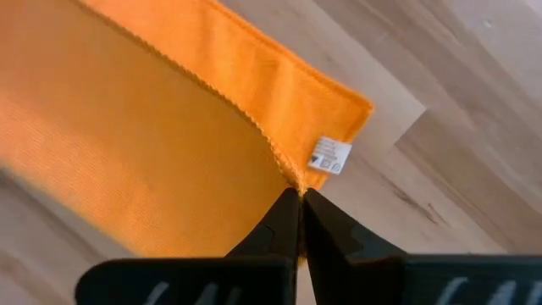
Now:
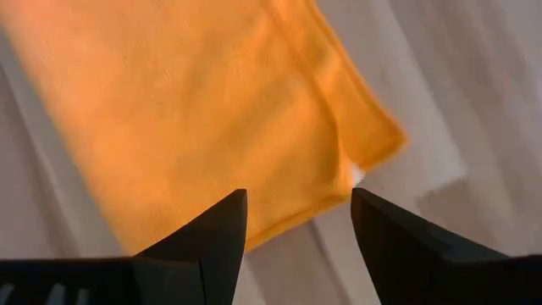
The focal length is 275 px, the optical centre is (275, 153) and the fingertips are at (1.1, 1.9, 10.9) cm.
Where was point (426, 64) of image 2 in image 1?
[360, 33]
